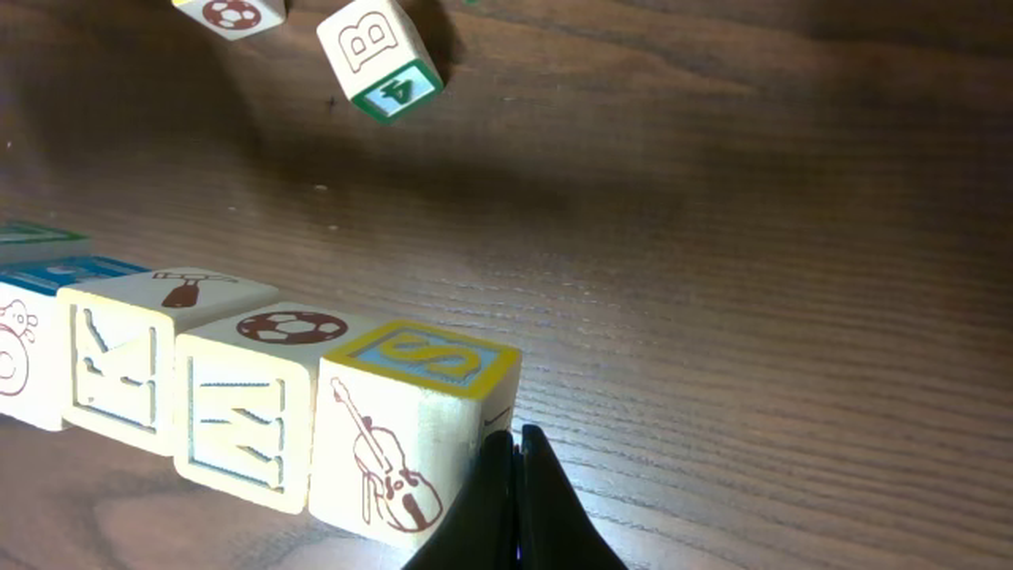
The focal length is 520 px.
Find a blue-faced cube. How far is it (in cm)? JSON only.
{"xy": [388, 78], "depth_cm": 17.6}
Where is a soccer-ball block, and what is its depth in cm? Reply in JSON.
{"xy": [238, 24], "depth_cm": 21.0}
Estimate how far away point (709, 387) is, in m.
0.18
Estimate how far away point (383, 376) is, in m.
0.08
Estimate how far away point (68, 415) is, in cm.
10.3
